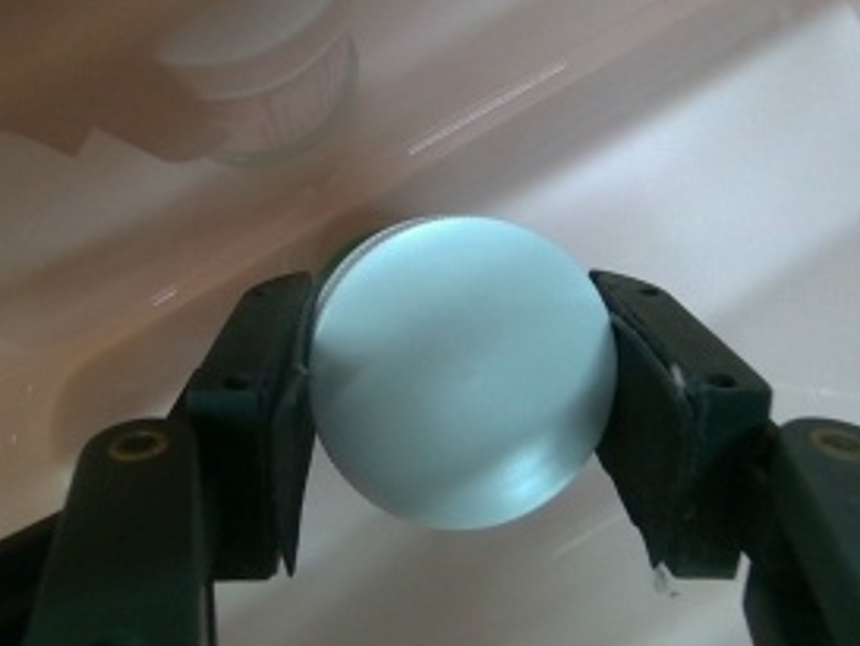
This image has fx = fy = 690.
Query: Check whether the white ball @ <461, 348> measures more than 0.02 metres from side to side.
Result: yes
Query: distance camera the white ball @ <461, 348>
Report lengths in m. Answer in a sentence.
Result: The range from the camera to the white ball @ <461, 348> is 0.088 metres.
